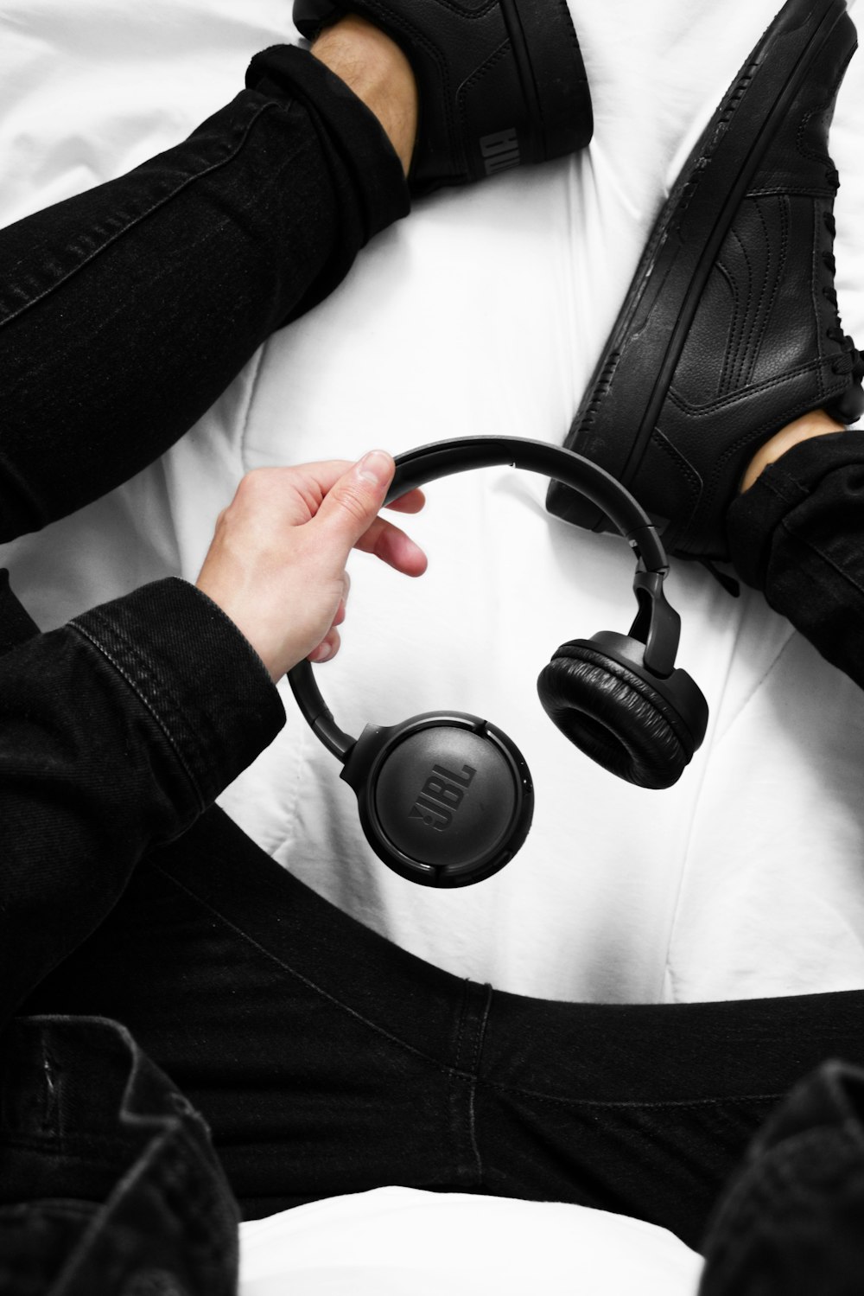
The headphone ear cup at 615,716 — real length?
3 inches
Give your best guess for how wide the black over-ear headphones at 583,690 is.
7 inches
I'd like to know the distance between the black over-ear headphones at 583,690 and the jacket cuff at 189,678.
6 inches
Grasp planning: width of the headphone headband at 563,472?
6 inches
